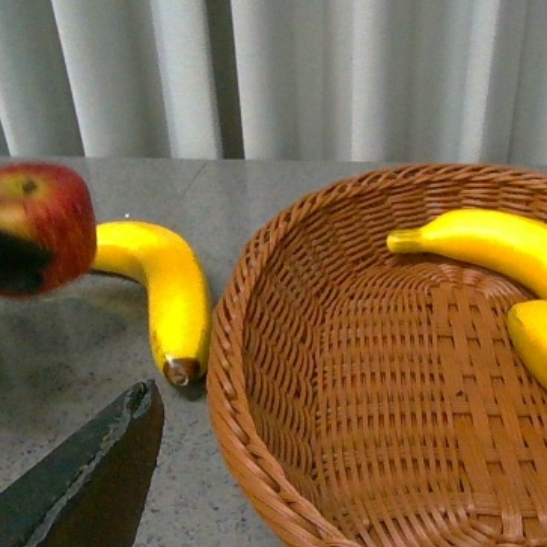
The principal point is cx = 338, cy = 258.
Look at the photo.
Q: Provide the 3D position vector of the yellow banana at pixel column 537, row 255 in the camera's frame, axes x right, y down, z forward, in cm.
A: [12.3, -0.2, 37.1]
